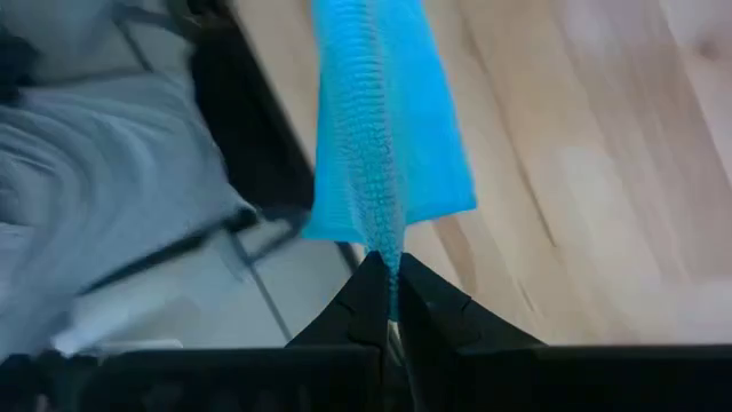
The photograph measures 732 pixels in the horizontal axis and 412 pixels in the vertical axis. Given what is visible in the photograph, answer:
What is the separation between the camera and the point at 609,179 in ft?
0.707

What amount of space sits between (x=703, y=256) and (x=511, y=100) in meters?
0.136

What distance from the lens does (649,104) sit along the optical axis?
0.633 feet

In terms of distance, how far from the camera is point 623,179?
0.693ft

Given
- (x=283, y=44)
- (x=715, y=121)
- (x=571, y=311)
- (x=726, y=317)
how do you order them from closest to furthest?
(x=715, y=121)
(x=726, y=317)
(x=571, y=311)
(x=283, y=44)

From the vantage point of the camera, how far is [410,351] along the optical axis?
87mm

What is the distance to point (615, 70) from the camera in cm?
19.6

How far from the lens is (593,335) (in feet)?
0.830

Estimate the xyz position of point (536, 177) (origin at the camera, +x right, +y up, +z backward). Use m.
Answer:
(0.111, 0.017, -0.239)

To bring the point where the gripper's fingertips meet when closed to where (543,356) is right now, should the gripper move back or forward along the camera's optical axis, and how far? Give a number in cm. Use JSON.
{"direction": "back", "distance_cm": 7.2}

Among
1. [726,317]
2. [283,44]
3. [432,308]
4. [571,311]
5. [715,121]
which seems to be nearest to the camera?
[432,308]

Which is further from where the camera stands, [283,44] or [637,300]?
[283,44]

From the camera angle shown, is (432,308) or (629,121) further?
(629,121)

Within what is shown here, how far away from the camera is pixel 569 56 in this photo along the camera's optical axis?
206mm

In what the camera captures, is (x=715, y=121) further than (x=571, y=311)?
No

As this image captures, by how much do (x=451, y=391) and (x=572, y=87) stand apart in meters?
0.205

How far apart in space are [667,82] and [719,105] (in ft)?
0.080

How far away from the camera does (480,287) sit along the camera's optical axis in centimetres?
29.2

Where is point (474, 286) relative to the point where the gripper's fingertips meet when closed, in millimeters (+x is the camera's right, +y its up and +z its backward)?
(77, -48, -187)

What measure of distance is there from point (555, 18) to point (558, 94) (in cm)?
4.1

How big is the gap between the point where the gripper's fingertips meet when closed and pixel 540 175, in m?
0.168

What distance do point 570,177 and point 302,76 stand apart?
224 millimetres

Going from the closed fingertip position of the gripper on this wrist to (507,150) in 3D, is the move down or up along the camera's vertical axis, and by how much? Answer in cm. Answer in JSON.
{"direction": "up", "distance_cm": 5.3}

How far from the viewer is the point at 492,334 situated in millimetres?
62

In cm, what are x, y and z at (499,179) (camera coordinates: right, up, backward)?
(9.2, 1.7, -25.4)

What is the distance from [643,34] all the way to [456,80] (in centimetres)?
10.0

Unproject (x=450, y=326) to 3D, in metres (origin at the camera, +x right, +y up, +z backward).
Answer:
(0.015, -0.021, -0.065)
